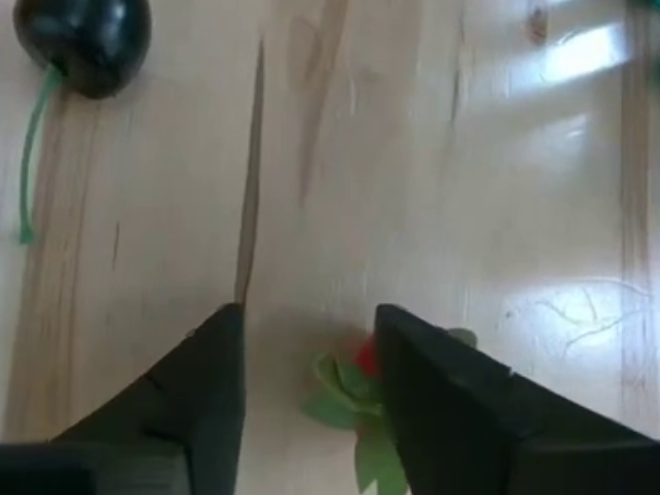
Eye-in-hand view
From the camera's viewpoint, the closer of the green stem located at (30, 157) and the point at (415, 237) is the green stem located at (30, 157).
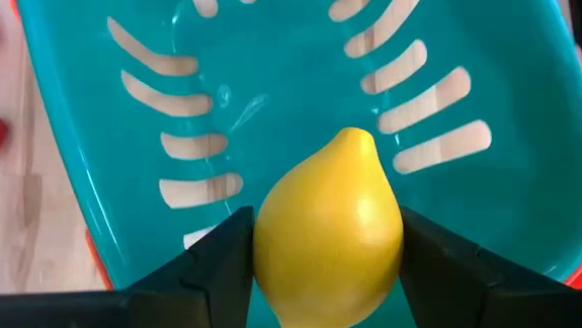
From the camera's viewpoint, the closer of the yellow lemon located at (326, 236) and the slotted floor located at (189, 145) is the yellow lemon.
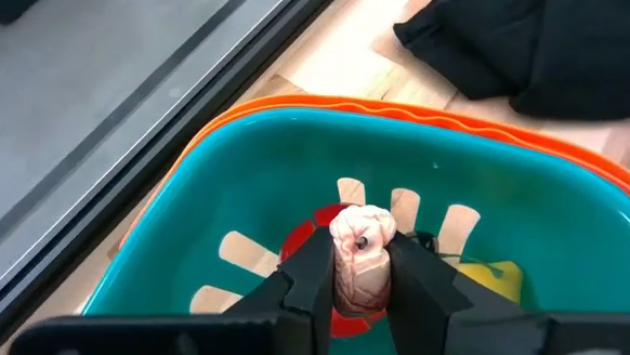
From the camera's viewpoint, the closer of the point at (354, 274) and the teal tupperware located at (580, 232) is the point at (354, 274).
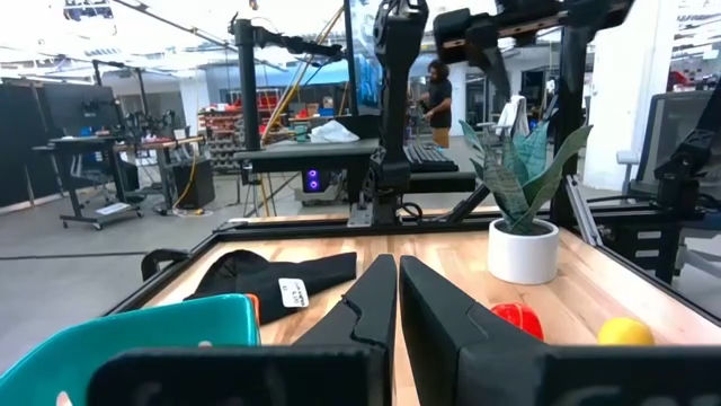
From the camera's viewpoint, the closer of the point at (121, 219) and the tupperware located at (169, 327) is the tupperware located at (169, 327).
